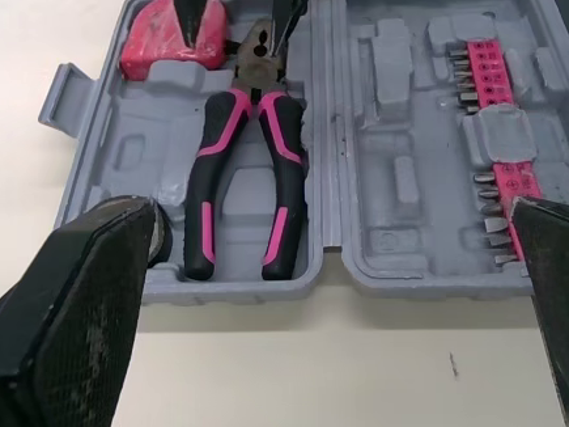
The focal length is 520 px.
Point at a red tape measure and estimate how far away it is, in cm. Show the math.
Position in the image: (153, 38)
Edges: (127, 37), (226, 37)
Span in pixels = 226 - 127 = 99 px
True span: about 5.7 cm
Distance = focal length * true span / span in pixels = 520 * 5.7 / 99 = 29.9 cm
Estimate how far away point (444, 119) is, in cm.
24.5
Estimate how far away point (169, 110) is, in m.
0.269
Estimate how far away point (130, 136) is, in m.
0.260
